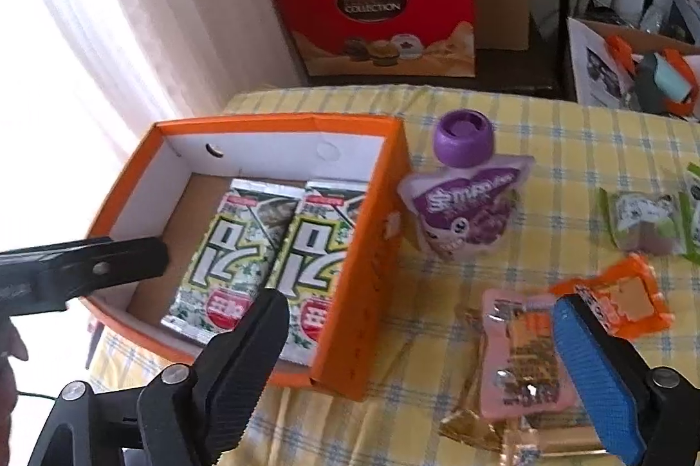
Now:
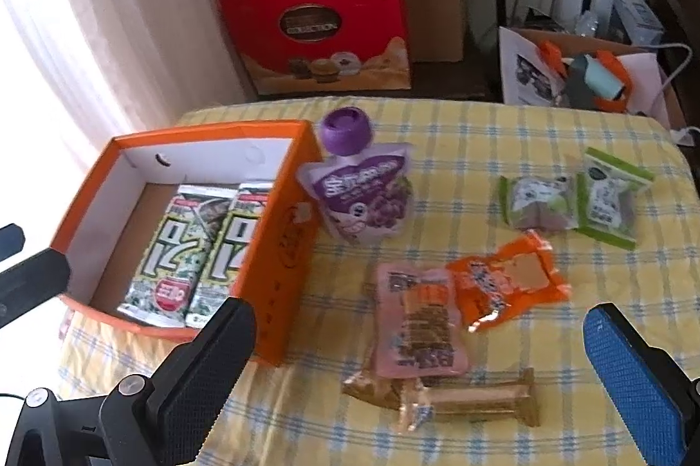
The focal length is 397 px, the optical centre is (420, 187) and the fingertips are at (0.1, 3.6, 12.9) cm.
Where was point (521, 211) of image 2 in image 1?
[627, 231]
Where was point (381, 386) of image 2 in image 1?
[482, 426]
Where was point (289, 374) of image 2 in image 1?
[372, 409]
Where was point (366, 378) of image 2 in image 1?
[467, 418]
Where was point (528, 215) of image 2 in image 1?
[634, 235]
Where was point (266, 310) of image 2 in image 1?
[355, 344]
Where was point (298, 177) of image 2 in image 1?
[398, 189]
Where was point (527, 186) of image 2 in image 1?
[634, 203]
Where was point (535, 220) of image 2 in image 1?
[639, 241]
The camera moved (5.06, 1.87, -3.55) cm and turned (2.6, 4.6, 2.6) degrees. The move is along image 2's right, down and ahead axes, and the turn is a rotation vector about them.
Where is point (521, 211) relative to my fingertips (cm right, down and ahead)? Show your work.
Match in image 1: (627, 231)
Lens distortion: too large to triangulate
Depth ≈ 30.1 cm
Right of the camera ≈ 7.8 cm
Down from the camera ≈ 1.9 cm
From the fingertips = (right, down, depth) - fingertips = (7.8, 1.9, 30.1) - (0.1, 3.6, 12.9) = (7.7, -1.7, 17.2) cm
Between the fingers? no
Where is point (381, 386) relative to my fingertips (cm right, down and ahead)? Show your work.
Match in image 1: (482, 426)
Lens distortion: too large to triangulate
Depth ≈ 22.3 cm
Right of the camera ≈ -2.4 cm
Down from the camera ≈ 12.3 cm
From the fingertips = (right, down, depth) - fingertips = (-2.4, 12.3, 22.3) - (0.1, 3.6, 12.9) = (-2.5, 8.7, 9.4) cm
Between the fingers? no
